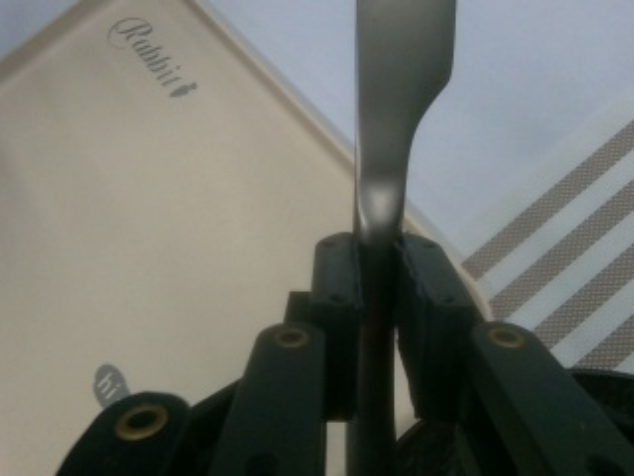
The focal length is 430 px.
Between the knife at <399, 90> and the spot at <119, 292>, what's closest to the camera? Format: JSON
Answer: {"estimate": "knife at <399, 90>"}
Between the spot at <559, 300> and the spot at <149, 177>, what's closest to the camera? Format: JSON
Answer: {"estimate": "spot at <559, 300>"}
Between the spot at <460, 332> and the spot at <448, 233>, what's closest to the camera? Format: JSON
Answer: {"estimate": "spot at <460, 332>"}
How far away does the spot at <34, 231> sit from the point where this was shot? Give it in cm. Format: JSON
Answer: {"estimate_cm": 28.3}
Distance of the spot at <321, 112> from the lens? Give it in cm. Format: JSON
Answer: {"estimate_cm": 26.3}
